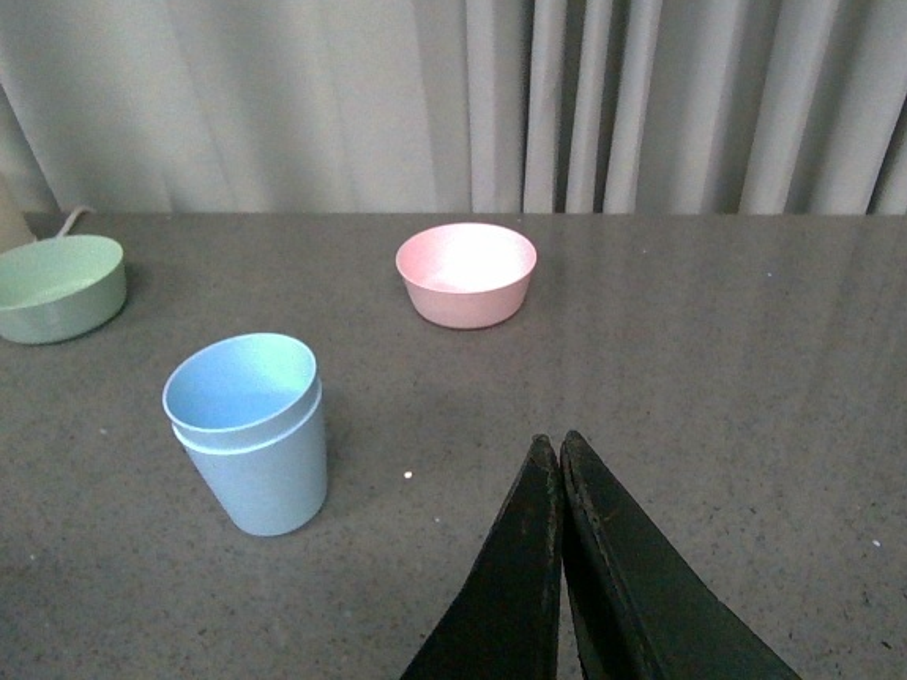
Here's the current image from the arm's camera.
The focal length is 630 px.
**Quick one: depth of the stacked blue cups?**
298 millimetres

**Work out how long the stacked blue cups is.**
114 millimetres

